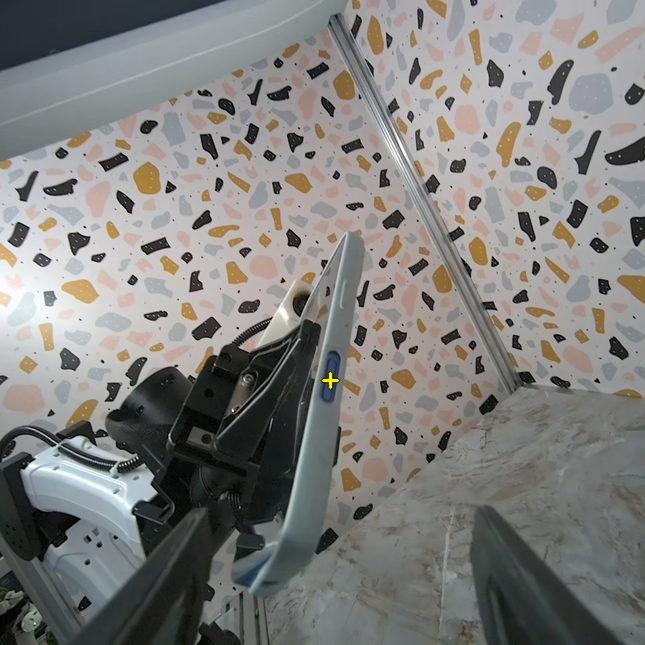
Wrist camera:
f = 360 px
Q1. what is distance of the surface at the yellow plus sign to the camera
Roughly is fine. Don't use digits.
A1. Thirteen centimetres

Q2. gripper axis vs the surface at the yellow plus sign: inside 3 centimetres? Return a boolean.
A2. True

